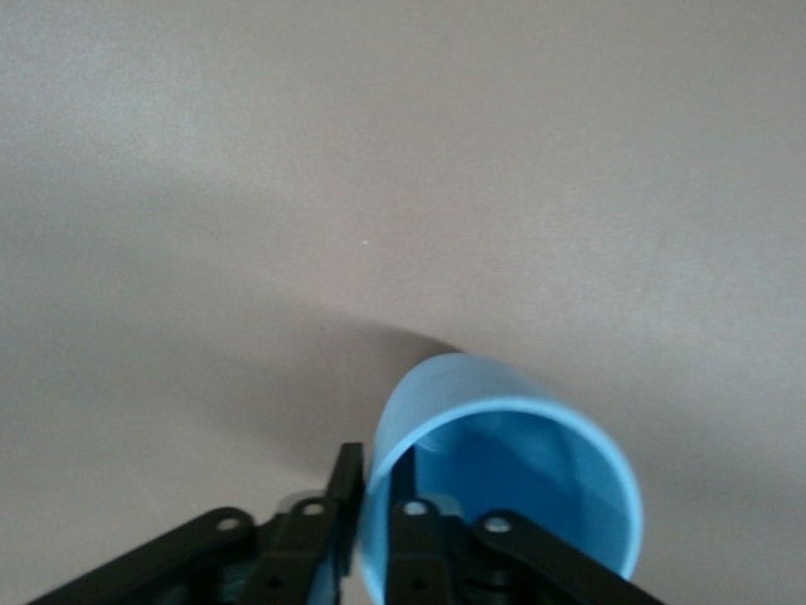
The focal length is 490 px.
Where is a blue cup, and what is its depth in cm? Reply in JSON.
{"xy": [499, 446], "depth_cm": 21.9}
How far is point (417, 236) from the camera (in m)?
0.212
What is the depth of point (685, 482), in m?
0.232
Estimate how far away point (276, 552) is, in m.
0.094
